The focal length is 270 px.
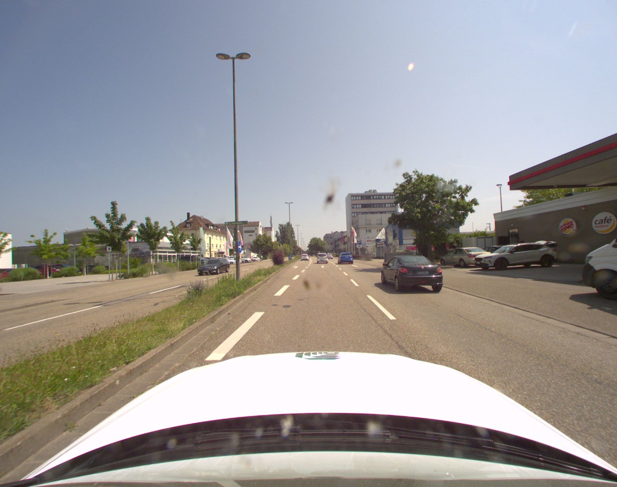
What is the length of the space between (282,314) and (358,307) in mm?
2256

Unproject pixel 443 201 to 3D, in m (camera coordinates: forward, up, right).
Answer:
(22.76, 3.56, 11.52)

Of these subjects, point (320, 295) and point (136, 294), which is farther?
point (136, 294)

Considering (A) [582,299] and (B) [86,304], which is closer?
(A) [582,299]

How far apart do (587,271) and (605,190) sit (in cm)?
1382

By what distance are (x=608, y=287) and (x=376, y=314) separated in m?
6.08

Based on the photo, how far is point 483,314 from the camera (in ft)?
21.3

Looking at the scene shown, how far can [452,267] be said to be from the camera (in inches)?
784

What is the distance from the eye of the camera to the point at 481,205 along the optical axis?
2157 centimetres

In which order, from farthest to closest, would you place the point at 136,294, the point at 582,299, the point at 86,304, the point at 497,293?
1. the point at 136,294
2. the point at 86,304
3. the point at 497,293
4. the point at 582,299

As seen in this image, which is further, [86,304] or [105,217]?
[105,217]

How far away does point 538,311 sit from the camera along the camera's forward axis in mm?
6411

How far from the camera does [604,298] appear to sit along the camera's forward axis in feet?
22.5

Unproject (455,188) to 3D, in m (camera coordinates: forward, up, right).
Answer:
(22.39, 4.57, 12.39)

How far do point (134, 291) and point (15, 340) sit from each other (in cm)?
963

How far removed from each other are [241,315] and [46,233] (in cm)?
3675

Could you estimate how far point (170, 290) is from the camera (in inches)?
574

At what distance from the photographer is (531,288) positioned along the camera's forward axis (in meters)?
9.37

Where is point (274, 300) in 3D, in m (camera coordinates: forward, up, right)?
(9.09, -1.93, -1.13)

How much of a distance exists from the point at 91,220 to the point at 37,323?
1506 cm

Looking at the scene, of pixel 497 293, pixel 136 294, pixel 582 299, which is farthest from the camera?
pixel 136 294

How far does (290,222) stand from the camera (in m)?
46.0

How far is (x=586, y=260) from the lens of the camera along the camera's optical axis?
728 cm
